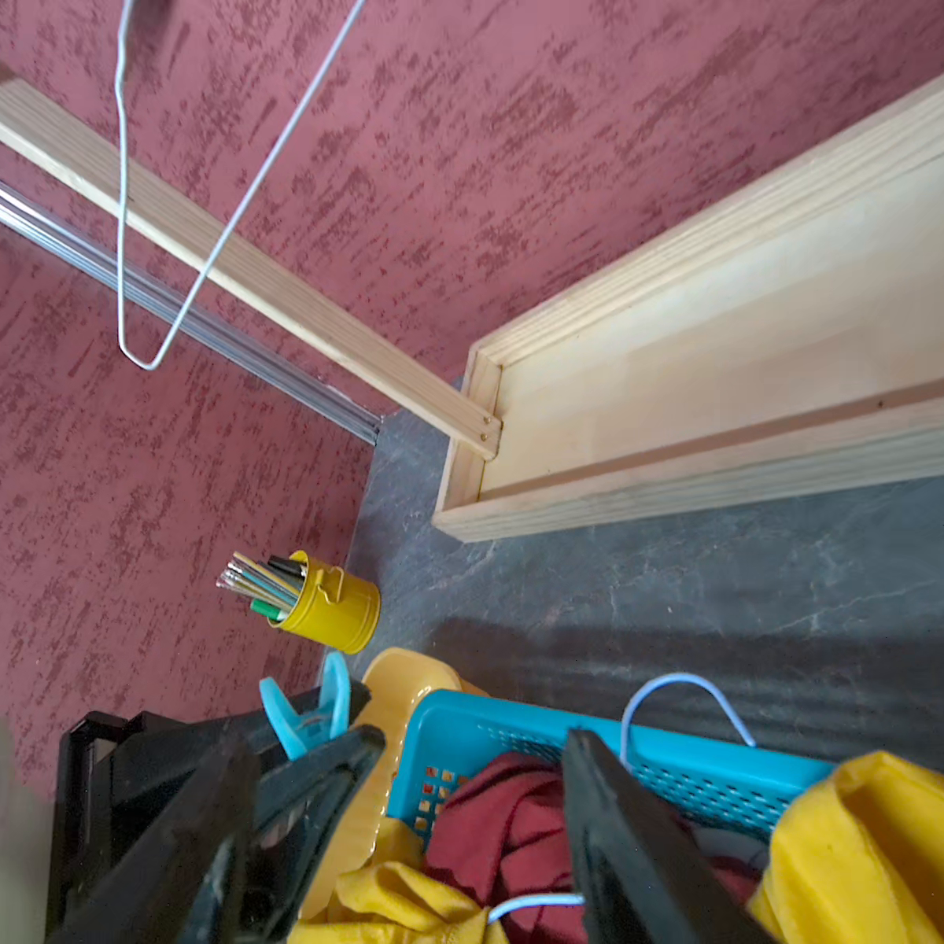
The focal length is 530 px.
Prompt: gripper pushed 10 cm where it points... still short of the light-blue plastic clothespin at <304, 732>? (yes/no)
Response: No.

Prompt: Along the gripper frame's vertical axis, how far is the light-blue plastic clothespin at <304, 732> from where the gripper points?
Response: 5.5 cm down.

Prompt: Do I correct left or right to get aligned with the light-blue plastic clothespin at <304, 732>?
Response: Left.

